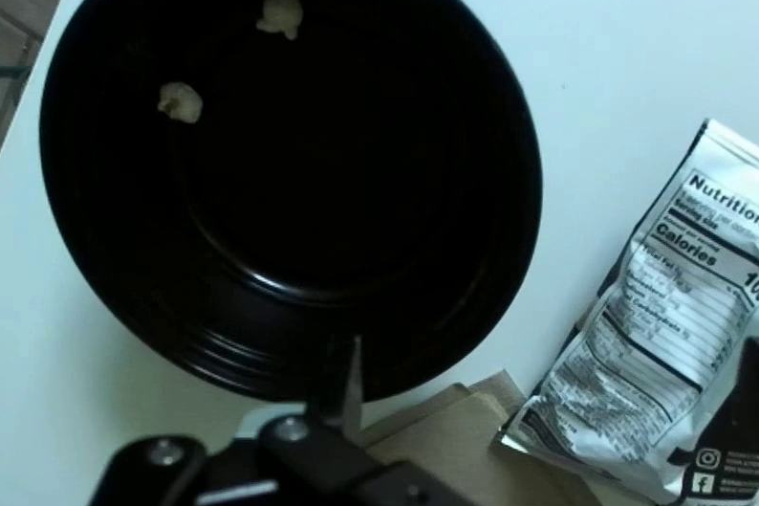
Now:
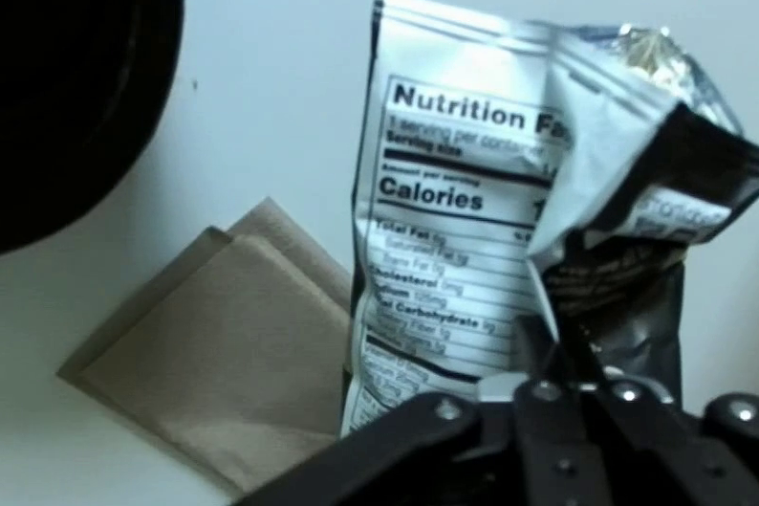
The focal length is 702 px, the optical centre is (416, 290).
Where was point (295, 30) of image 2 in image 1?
[559, 267]
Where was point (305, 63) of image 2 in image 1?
[559, 288]
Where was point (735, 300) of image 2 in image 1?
out of view
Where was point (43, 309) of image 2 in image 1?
hidden
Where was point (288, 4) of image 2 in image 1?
[558, 251]
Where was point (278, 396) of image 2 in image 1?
out of view
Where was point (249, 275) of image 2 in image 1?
[475, 420]
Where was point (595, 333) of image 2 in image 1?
moved
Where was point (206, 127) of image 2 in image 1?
hidden
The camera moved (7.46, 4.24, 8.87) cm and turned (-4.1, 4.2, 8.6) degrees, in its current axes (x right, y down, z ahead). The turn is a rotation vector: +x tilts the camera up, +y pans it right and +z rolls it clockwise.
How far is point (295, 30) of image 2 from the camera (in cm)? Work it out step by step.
In image 1: (559, 267)
Lens distortion: small
With the camera's turn undone = (559, 267) rotated by (4.1, -4.2, -8.6) degrees = (498, 200)
Shift in x = 498 - 295 = 203 px
Pixels from centre = 498 - 416 = 82 px
Depth = (focal length · move right - pixels from centre · move ahead) / shift = (702 · 7.46 - 82 · 8.87) / 203 = (5236.92 - 727.34) / 203 = 4509.58 / 203 = 22.2 cm
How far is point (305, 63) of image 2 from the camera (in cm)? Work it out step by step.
In image 1: (559, 288)
Lens distortion: small
With the camera's turn undone = (559, 288) rotated by (4.1, -4.2, -8.6) degrees = (501, 221)
Shift in x = 501 - 305 = 196 px
Pixels from centre = 501 - 416 = 85 px
Depth = (focal length · move right - pixels from centre · move ahead) / shift = (702 · 7.46 - 85 · 8.87) / 196 = (5236.92 - 753.95) / 196 = 4482.97 / 196 = 22.9 cm
